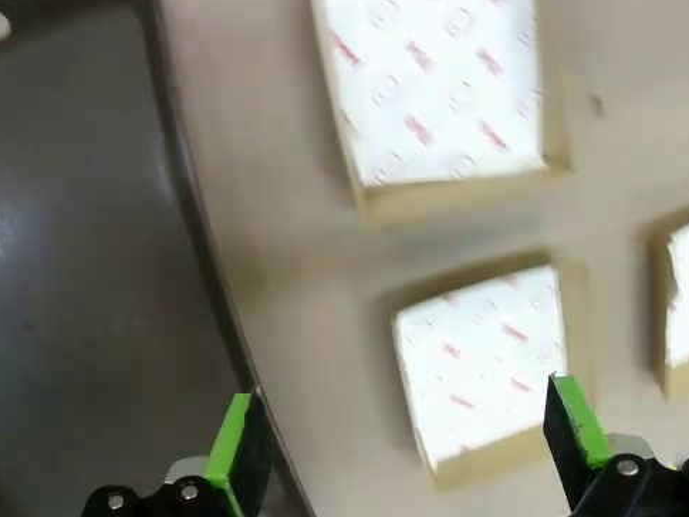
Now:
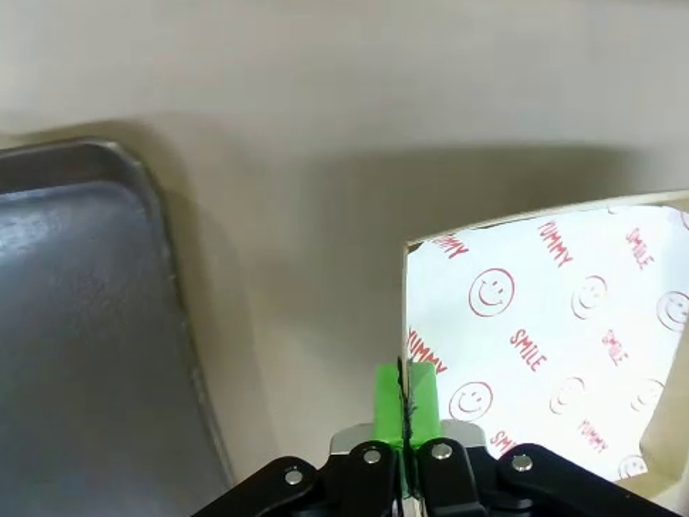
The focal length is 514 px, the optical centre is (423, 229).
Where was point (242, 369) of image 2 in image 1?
[213, 141]
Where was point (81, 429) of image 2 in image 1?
[73, 241]
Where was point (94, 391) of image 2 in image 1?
[86, 193]
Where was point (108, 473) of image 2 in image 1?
[96, 287]
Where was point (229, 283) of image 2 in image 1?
[202, 65]
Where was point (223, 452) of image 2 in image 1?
[200, 226]
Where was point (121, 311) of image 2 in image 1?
[114, 107]
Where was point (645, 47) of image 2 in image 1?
out of view
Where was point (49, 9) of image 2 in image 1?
out of view
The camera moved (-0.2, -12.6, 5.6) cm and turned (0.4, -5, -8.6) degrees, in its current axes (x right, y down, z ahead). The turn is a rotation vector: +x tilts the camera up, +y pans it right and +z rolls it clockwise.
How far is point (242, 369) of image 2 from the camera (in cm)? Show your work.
Match in image 1: (213, 141)
Lens distortion: too large to triangulate
Depth ≈ 21.8 cm
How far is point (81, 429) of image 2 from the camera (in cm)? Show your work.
Match in image 1: (73, 241)
Lens distortion: too large to triangulate
Depth ≈ 21.4 cm
